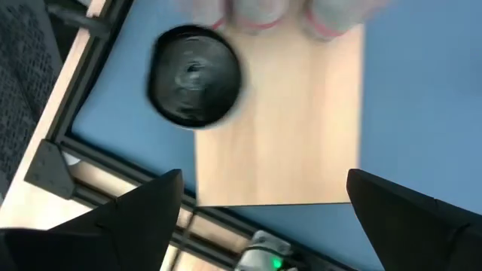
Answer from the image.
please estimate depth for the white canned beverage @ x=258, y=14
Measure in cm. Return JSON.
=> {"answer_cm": 21.6}
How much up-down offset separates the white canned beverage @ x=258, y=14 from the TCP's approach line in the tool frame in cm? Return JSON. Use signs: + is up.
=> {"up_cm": 8.5}
